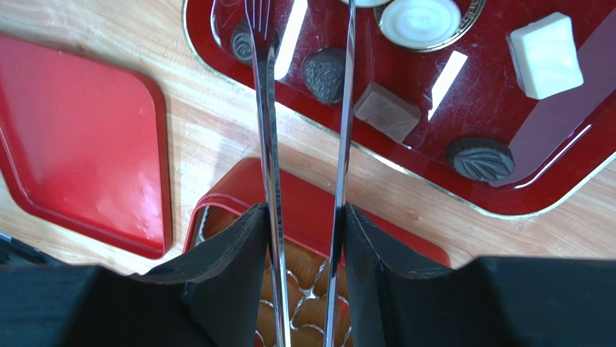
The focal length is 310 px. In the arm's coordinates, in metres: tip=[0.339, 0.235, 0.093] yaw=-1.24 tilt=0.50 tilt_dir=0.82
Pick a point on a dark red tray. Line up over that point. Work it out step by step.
Dark red tray: at (484, 109)
Spot straight below the gripper: (331, 151)
Gap right in the image ≈ 0.088 m
Gap up in the image ≈ 0.035 m
Image right, in the arm's axes = (cos(yaw), sin(yaw)) = (cos(-1.24), sin(-1.24)) = (0.325, -0.946)
Image up, in the arm's axes = (-sin(yaw), cos(yaw)) = (0.946, 0.325)
Move = gap right × image right + gap up × image up = 0.088 × (0.325, -0.946) + 0.035 × (0.946, 0.325) = (0.062, -0.072) m
Target = tip + move = (0.339, 0.235) + (0.062, -0.072) = (0.401, 0.163) m
Distance to move = √(0.062² + (-0.072)²) = 0.095 m
Lined up before moving (within 0.02 m)? 0.095 ≥ 0.02, so no
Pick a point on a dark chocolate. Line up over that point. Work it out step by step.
Dark chocolate: at (324, 61)
Spot straight below the gripper: (331, 151)
Gap right in the image ≈ -0.001 m
Gap up in the image ≈ 0.061 m
Image right, in the arm's axes = (cos(yaw), sin(yaw)) = (cos(-1.24), sin(-1.24)) = (0.325, -0.946)
Image up, in the arm's axes = (-sin(yaw), cos(yaw)) = (0.946, 0.325)
Move = gap right × image right + gap up × image up = -0.001 × (0.325, -0.946) + 0.061 × (0.946, 0.325) = (0.057, 0.021) m
Target = tip + move = (0.339, 0.235) + (0.057, 0.021) = (0.396, 0.256) m
Distance to move = √(0.057² + 0.021²) = 0.061 m
Lined up before moving (within 0.02 m)? 0.061 ≥ 0.02, so no
